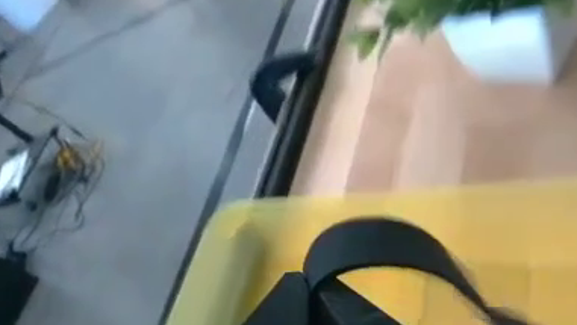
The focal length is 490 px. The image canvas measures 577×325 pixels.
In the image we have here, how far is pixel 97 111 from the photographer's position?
9.720 ft

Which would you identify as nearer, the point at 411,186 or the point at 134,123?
the point at 411,186

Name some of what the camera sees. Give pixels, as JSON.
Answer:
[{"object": "black rubber band", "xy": [388, 244]}]

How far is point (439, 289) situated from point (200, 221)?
1.562m

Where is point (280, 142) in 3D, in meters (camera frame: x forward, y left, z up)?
(0.418, 0.007, 0.016)

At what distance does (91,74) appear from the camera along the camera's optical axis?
3.398 metres

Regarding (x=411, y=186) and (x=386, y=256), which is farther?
(x=411, y=186)

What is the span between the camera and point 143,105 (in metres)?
2.649

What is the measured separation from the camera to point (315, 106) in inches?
17.58

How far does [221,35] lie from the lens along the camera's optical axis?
102.74 inches

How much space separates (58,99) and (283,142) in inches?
136.87

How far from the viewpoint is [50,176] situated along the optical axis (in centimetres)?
258.6

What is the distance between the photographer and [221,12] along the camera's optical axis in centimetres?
277.9

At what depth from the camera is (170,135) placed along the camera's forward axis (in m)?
2.285

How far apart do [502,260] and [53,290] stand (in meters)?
2.191

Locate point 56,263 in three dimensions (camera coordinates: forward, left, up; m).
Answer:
(2.185, 1.075, -0.469)

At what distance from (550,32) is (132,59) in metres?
3.119

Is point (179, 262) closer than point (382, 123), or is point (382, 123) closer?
point (382, 123)
